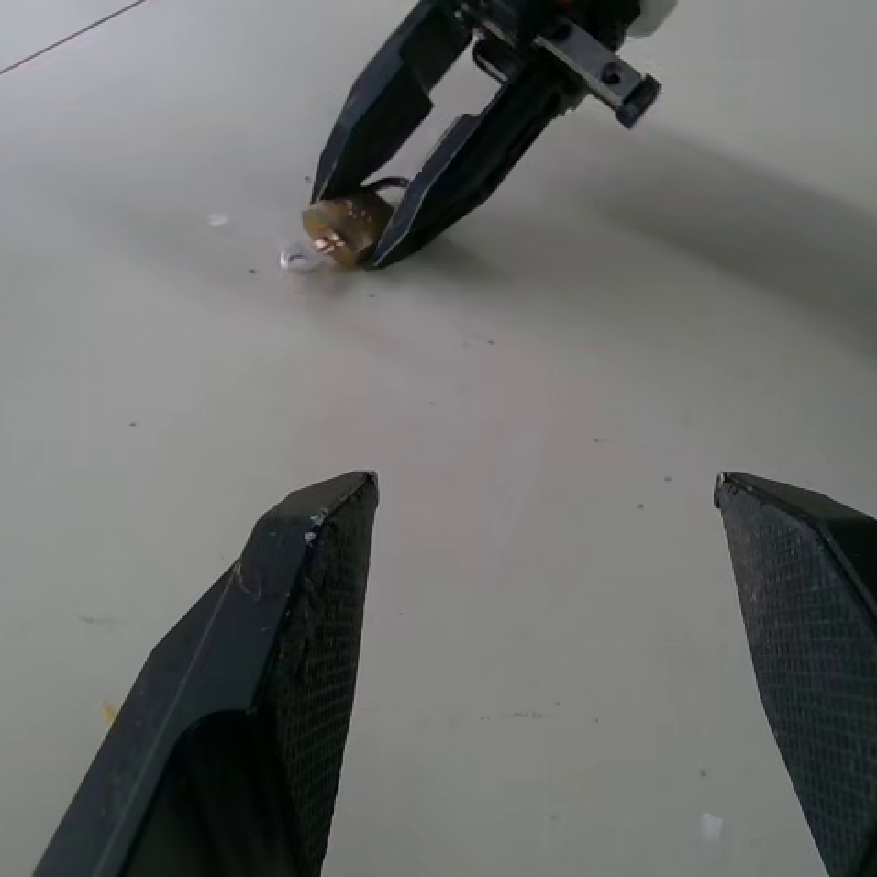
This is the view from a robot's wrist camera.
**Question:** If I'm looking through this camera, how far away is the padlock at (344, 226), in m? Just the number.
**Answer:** 0.232

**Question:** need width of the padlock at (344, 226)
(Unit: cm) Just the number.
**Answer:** 2.3

